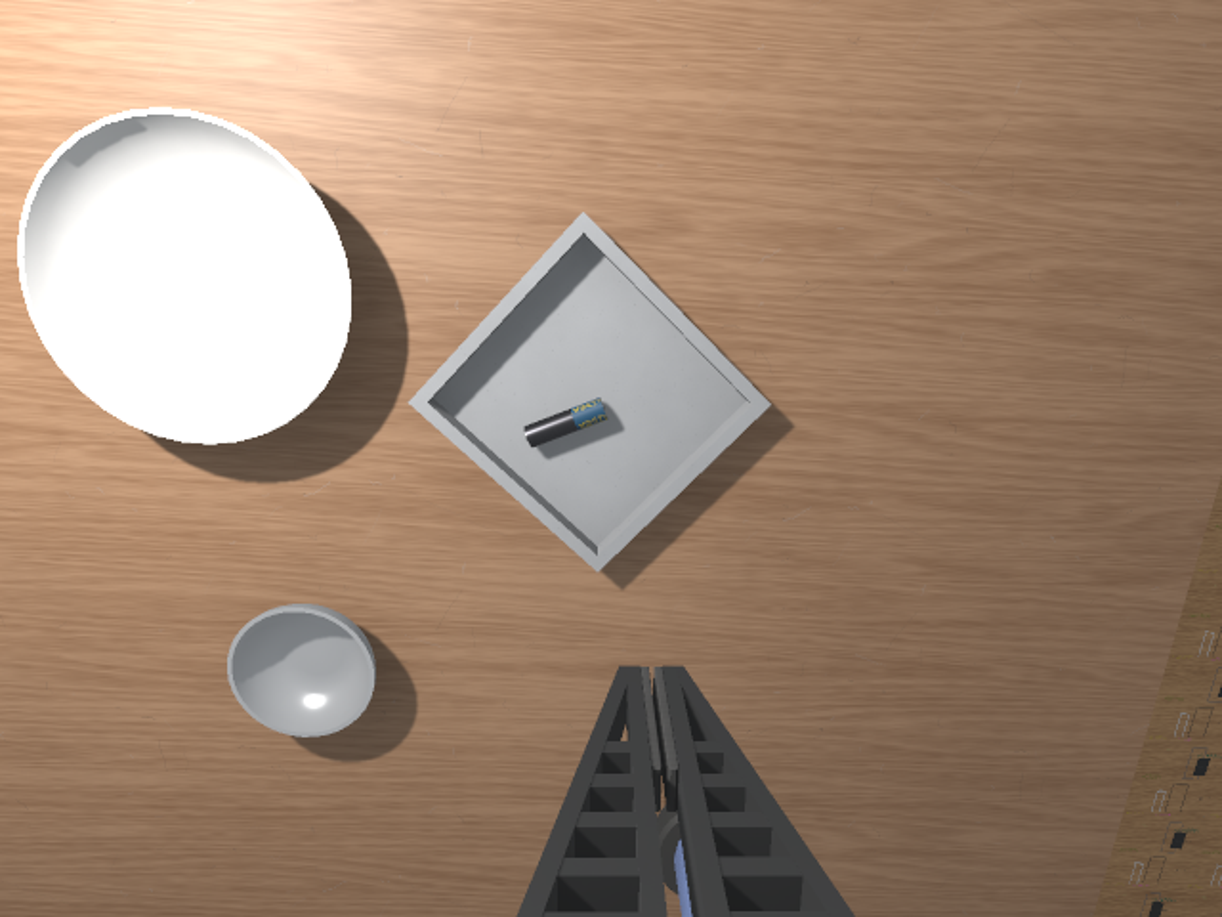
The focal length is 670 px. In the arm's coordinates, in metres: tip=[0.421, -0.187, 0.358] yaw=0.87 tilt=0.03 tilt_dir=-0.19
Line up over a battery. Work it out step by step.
Battery: pixel (566, 423)
Spot straight below the gripper: (611, 416)
Offset right in the image ≈ -0.027 m
Offset up in the image ≈ -0.002 m
Image right, in the arm's axes = (cos(yaw), sin(yaw)) = (cos(0.87), sin(0.87)) = (0.645, 0.764)
Image up, in the arm's axes = (-sin(yaw), cos(yaw)) = (-0.764, 0.645)
Move = offset right × image right + offset up × image up = -0.027 × (0.645, 0.764) + (-0.002) × (-0.764, 0.645) = (-0.016, -0.022) m
Target = tip + move = (0.421, -0.187) + (-0.016, -0.022) = (0.405, -0.209) m
Distance to move = √((-0.016)² + (-0.022)²) = 0.027 m
Lined up before the move (within 0.02 m)? 0.027 ≥ 0.02, so no
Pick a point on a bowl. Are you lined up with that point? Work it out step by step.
Bowl: pixel (184, 276)
Spot straight below the gripper: (611, 416)
Offset right in the image ≈ -0.249 m
Offset up in the image ≈ 0.082 m
Image right, in the arm's axes = (cos(yaw), sin(yaw)) = (cos(0.87), sin(0.87)) = (0.645, 0.764)
Image up, in the arm's axes = (-sin(yaw), cos(yaw)) = (-0.764, 0.645)
Move = offset right × image right + offset up × image up = -0.249 × (0.645, 0.764) + 0.082 × (-0.764, 0.645) = (-0.223, -0.137) m
Target = tip + move = (0.421, -0.187) + (-0.223, -0.137) = (0.198, -0.324) m
Distance to move = √((-0.223)² + (-0.137)²) = 0.262 m
Lined up (within 0.02 m)? 0.262 ≥ 0.02, so no
